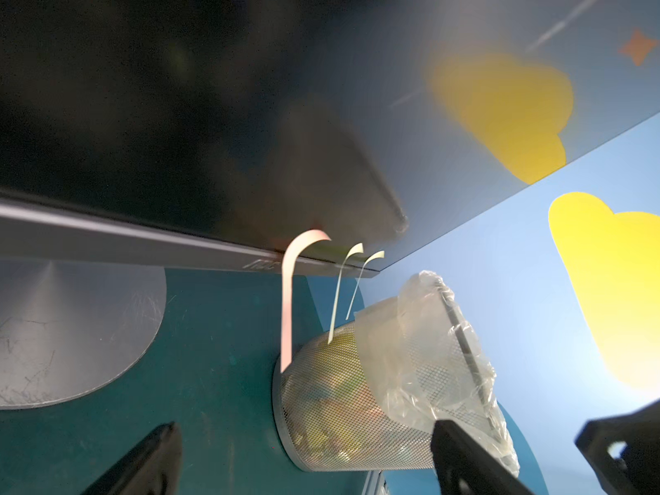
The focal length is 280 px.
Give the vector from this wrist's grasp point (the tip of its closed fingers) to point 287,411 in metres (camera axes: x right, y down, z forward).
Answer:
(-0.054, 0.159, 0.282)

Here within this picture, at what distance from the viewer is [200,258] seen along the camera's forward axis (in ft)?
0.398

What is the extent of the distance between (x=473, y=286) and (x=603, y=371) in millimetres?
258

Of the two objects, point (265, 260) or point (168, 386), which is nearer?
point (265, 260)

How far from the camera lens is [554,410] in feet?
1.881

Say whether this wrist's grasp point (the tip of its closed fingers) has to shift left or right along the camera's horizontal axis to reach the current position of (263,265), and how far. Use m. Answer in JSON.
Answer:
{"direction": "left", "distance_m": 0.032}

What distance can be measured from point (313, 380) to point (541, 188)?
56.5cm

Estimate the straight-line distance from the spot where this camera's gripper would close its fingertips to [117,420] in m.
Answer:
0.213

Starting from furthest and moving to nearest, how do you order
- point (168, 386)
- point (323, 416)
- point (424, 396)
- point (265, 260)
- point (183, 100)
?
point (323, 416), point (424, 396), point (168, 386), point (265, 260), point (183, 100)

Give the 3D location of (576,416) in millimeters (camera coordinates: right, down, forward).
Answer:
(479, 308, 562)

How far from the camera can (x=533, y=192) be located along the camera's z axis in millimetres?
595

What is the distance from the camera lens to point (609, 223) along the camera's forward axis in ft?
1.825

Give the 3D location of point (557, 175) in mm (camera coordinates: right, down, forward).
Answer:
(439, -130, 582)

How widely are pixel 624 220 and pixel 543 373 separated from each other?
12.04 inches

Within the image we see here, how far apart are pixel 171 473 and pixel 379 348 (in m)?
0.273

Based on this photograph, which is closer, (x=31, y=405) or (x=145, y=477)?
(x=145, y=477)

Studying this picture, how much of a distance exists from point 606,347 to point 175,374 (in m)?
0.736

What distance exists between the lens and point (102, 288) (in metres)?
0.220

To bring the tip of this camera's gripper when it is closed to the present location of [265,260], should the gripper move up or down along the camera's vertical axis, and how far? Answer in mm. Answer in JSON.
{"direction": "up", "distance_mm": 48}

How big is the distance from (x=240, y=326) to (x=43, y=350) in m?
0.220

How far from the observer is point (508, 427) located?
0.597 metres

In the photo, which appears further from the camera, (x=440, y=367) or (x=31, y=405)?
(x=440, y=367)

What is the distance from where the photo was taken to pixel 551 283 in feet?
1.912

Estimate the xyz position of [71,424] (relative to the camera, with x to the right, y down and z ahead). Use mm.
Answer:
(-185, 118, 177)

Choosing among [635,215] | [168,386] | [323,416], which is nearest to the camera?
[168,386]

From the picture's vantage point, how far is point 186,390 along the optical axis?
26.7 centimetres

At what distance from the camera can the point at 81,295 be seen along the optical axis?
204 millimetres
